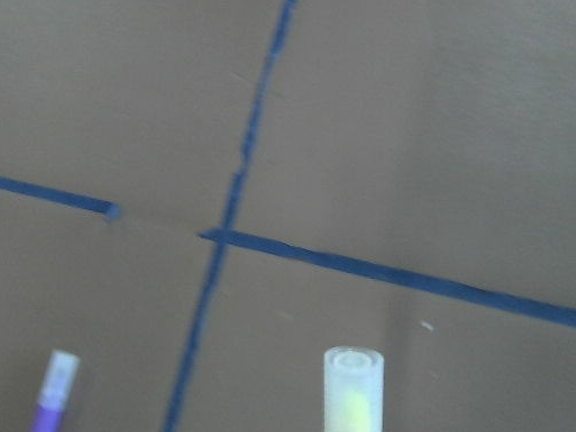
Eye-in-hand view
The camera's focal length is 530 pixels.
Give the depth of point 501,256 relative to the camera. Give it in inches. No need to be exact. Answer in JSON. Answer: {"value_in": 12}
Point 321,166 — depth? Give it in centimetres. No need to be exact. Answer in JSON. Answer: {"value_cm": 36}
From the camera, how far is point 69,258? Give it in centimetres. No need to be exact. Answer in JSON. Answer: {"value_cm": 40}
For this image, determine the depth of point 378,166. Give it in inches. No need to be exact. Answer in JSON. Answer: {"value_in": 14}
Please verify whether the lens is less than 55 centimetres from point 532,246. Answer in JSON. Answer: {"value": true}
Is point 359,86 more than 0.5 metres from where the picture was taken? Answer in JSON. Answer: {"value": false}
